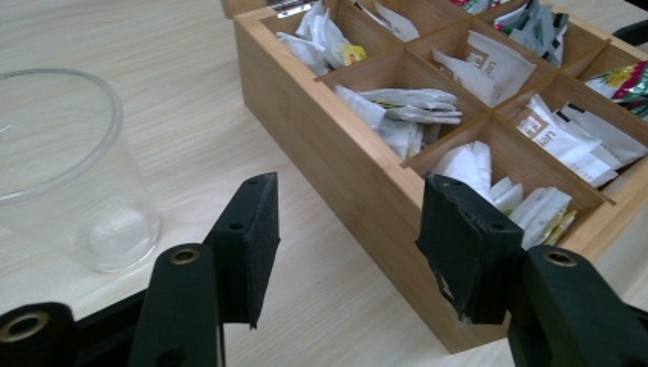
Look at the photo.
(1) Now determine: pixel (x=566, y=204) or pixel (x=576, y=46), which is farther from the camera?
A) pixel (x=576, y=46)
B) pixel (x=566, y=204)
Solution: A
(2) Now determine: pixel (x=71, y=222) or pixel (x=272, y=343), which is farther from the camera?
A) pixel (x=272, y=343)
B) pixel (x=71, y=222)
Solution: A
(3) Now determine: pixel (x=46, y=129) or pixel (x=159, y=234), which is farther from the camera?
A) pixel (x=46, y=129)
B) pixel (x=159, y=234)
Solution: B
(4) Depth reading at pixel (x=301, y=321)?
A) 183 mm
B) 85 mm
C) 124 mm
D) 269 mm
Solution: A
